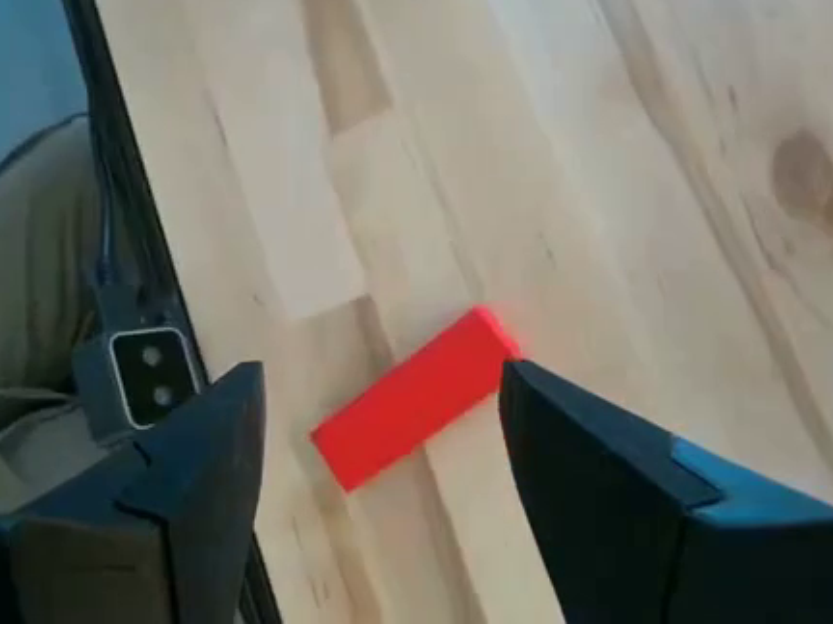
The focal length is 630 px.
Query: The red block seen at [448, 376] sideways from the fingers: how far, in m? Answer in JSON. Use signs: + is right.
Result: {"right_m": 0.034}
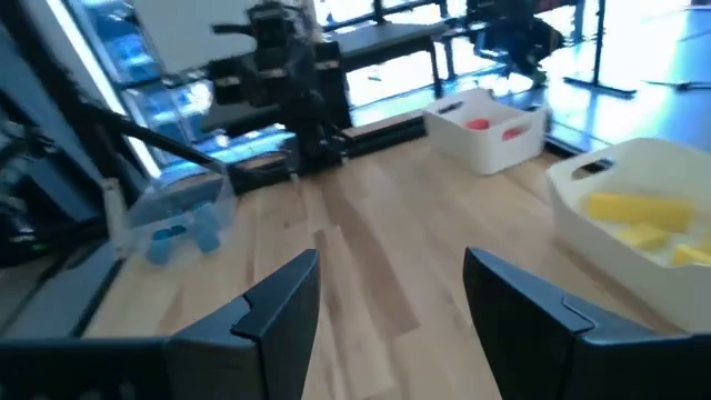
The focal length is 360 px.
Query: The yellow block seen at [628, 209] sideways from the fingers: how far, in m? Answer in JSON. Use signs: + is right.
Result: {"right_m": 0.286}
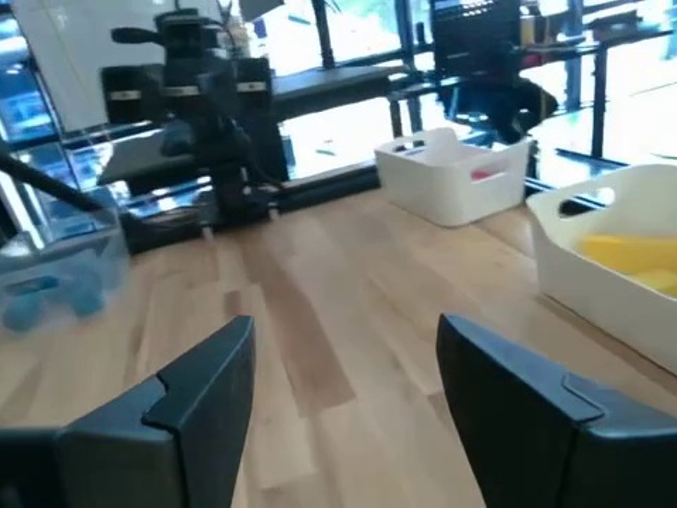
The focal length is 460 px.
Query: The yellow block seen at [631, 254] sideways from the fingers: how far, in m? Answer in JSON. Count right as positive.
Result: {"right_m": 0.264}
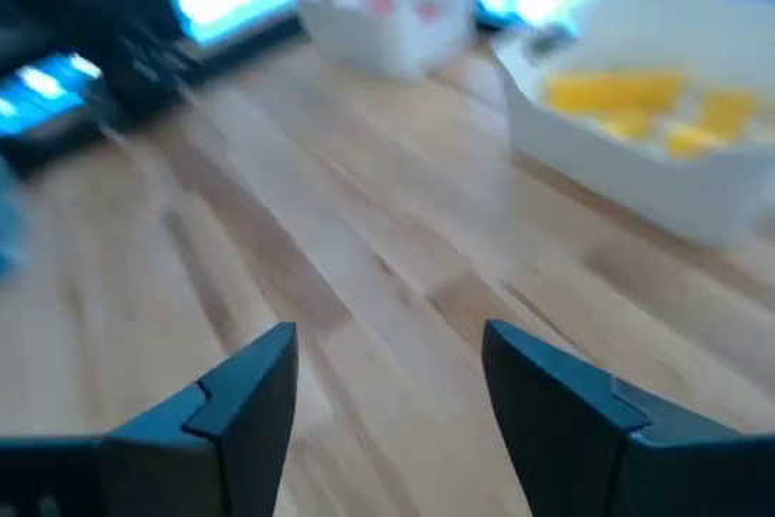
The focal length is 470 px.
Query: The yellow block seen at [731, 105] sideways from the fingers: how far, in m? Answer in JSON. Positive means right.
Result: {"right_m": 0.258}
